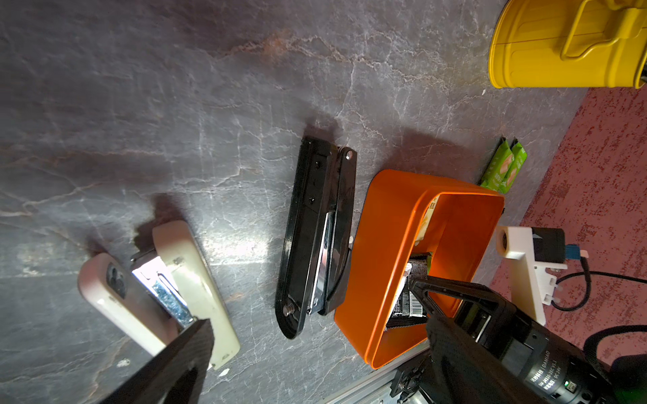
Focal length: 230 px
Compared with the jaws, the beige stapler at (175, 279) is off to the left.
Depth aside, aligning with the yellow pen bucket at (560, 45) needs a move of 22 cm right and 11 cm up.
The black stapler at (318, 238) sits 8 cm from the gripper's fingertips.
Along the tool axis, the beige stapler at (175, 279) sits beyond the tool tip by 3 cm.
